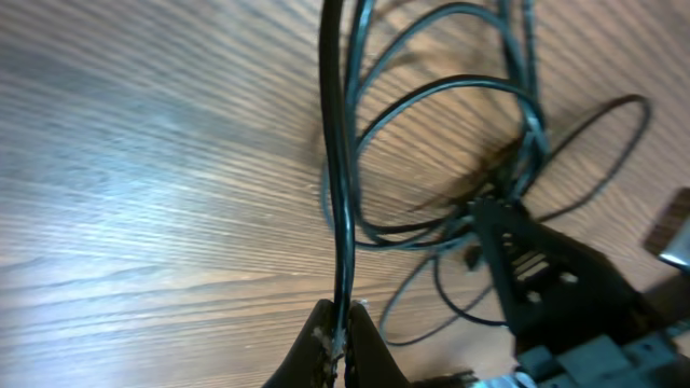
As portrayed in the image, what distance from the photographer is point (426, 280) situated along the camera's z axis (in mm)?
313

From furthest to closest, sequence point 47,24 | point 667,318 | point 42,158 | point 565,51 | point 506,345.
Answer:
point 506,345, point 565,51, point 667,318, point 42,158, point 47,24

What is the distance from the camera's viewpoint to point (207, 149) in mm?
151

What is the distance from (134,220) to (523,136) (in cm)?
23.4

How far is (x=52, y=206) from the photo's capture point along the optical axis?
0.460 ft

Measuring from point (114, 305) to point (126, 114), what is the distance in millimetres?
113

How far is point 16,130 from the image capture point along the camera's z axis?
4.70 inches

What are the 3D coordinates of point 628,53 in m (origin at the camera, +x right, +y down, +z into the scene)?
(0.185, -0.093, 0.227)

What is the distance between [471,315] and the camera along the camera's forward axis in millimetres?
415

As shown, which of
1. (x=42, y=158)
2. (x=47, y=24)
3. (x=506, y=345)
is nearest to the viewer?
(x=47, y=24)

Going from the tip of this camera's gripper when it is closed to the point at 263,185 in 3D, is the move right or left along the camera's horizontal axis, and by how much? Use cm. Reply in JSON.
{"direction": "left", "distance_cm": 4.0}

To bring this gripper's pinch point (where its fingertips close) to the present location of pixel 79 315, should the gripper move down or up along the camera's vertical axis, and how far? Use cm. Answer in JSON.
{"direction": "down", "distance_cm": 2.9}

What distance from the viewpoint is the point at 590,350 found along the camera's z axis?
0.174 metres

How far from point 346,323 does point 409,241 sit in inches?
7.08

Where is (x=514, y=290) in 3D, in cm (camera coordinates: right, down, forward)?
(10.2, 5.8, 21.1)

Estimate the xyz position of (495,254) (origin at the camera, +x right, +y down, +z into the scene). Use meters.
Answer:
(0.094, 0.038, 0.219)

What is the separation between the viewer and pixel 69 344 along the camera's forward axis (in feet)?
0.623

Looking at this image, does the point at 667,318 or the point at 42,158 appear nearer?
the point at 42,158

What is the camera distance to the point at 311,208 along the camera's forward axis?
0.199 metres

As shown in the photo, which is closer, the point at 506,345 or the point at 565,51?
the point at 565,51

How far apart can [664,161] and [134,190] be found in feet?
1.562

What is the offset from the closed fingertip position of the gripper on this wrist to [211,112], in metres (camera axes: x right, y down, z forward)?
(-0.054, -0.067, 0.047)

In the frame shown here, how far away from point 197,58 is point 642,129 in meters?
0.356

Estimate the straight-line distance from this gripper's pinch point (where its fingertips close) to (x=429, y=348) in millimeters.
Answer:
384

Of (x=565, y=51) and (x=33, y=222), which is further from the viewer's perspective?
(x=565, y=51)

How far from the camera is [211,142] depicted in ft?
0.494

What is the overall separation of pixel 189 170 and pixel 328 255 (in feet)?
0.360
